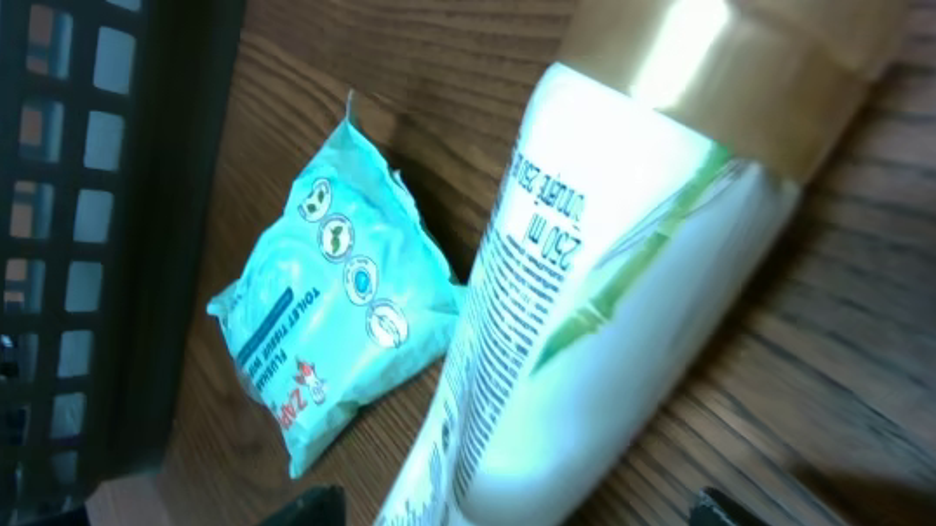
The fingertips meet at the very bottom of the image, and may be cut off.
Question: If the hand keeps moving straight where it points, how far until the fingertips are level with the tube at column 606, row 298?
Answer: Roughly 0.4 inches ahead of the tips.

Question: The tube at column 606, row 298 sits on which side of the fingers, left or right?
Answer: It's right for the tube at column 606, row 298.

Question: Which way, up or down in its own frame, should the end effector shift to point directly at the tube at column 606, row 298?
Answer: It's up.

